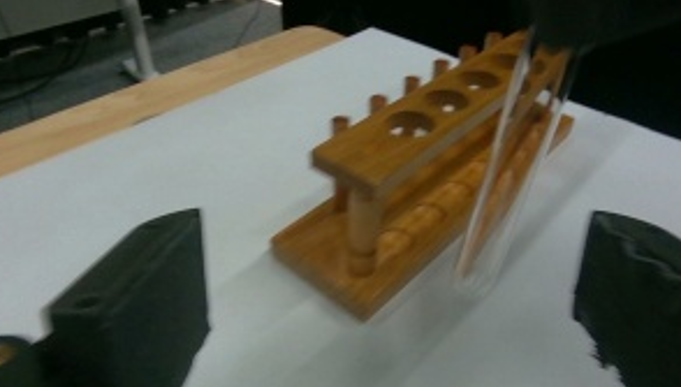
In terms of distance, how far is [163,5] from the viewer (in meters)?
2.16

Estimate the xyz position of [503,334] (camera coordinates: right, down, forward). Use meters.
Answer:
(0.079, 0.068, 0.239)

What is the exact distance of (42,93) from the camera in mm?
1702

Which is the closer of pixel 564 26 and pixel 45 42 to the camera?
pixel 564 26

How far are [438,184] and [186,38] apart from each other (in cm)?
198.8

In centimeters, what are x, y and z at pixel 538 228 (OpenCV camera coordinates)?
(11.9, 2.1, 29.9)

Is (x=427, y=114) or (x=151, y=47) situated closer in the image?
(x=427, y=114)

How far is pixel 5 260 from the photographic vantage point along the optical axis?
0.27m

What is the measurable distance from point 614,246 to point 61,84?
198.4 cm

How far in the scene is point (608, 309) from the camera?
8.5 cm

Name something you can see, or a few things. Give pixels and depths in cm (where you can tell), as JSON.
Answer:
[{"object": "tube", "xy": [503, 188]}, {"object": "wooden rack", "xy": [411, 163], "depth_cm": 20.6}]

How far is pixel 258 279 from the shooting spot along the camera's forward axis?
26.5cm

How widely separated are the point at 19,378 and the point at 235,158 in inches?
11.71

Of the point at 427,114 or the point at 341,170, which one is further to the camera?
the point at 427,114

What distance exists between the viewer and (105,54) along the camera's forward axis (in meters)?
1.94

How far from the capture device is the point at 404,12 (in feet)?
4.19

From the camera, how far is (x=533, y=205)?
316 millimetres

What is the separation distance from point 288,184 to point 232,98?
126 mm
